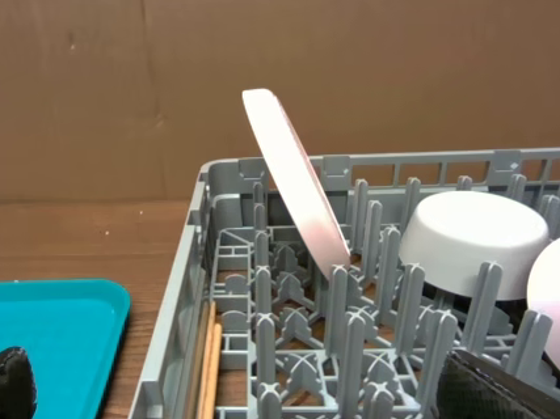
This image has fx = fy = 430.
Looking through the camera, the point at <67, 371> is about 12.6 inches away.
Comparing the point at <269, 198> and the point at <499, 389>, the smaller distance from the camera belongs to the point at <499, 389>.
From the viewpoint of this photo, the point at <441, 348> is 10.2 inches away.
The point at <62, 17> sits 20.3 inches from the camera.
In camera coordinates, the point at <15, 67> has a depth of 21.1 inches.
